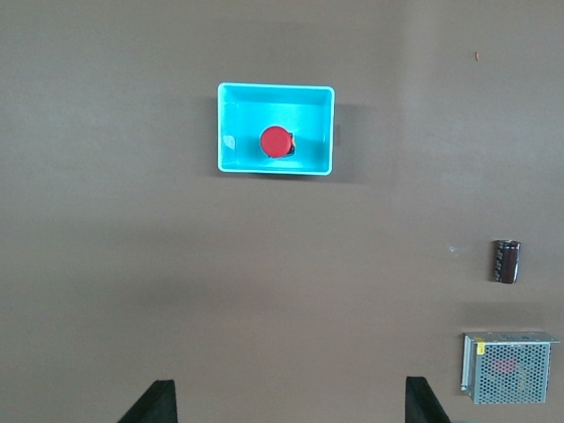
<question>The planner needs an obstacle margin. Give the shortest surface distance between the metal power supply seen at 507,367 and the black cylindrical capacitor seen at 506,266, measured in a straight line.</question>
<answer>8 cm</answer>
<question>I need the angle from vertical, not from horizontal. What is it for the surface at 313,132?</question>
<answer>88°</answer>
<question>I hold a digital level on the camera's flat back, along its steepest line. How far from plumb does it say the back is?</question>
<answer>84°</answer>
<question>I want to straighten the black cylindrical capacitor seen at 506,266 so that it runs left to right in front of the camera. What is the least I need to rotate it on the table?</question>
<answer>88°</answer>
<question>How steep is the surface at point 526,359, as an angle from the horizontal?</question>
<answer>2°</answer>
